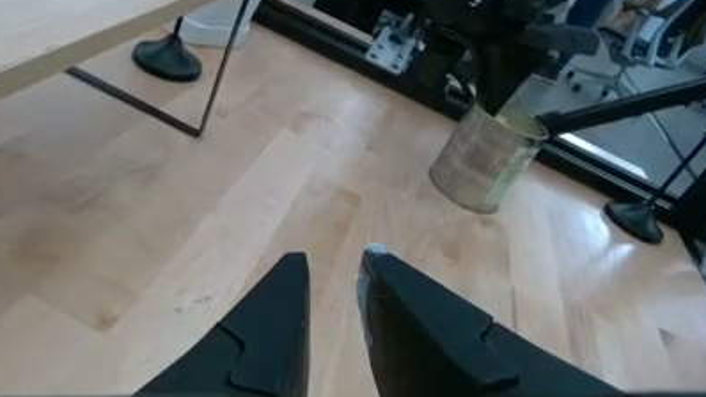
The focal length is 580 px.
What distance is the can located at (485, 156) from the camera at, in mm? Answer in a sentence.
The depth is 554 millimeters.
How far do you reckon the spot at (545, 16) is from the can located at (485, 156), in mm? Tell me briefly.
Around 132 millimeters, point to point.
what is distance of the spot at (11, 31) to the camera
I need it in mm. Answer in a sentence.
The spot at (11, 31) sits about 194 millimeters away.
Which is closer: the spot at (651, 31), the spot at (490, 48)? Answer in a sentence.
The spot at (490, 48) is nearer.
